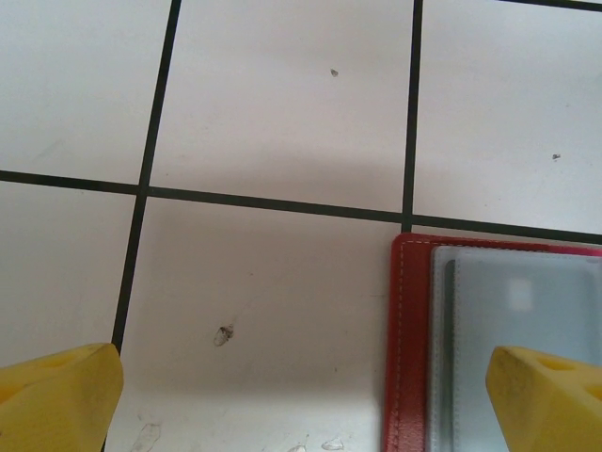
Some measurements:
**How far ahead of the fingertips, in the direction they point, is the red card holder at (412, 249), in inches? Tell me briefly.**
1.9 inches more.

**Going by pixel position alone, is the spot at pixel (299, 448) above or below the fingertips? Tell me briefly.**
In the image, the spot at pixel (299, 448) is below the fingertips.

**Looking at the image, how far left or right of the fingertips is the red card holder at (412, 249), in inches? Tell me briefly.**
From here, 1.5 inches right.

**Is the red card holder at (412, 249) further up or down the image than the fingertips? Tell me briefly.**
In the image, the red card holder at (412, 249) appears further up.

